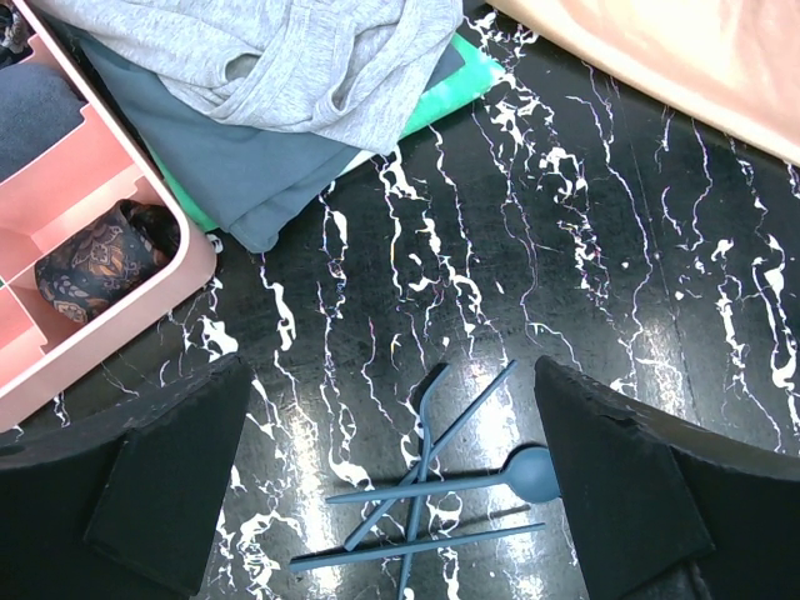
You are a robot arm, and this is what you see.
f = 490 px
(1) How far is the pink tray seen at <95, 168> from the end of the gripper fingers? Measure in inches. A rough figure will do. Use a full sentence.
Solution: The pink tray seen at <95, 168> sits 13 inches from the gripper's fingertips.
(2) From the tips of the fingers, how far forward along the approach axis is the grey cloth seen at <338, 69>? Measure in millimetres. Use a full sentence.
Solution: Counting only the direction the gripper points, the grey cloth seen at <338, 69> is ahead of the jaw tips by 261 millimetres.
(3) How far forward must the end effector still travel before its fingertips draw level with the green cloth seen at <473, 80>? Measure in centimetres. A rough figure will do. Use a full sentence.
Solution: For the fingertips to be even with the green cloth seen at <473, 80>, the arm must advance 29 centimetres.
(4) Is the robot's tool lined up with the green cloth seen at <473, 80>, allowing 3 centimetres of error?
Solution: no
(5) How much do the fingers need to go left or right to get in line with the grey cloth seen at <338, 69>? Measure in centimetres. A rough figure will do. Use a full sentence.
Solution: Measured sideways from the fingers, the position of the grey cloth seen at <338, 69> is 4 centimetres left.
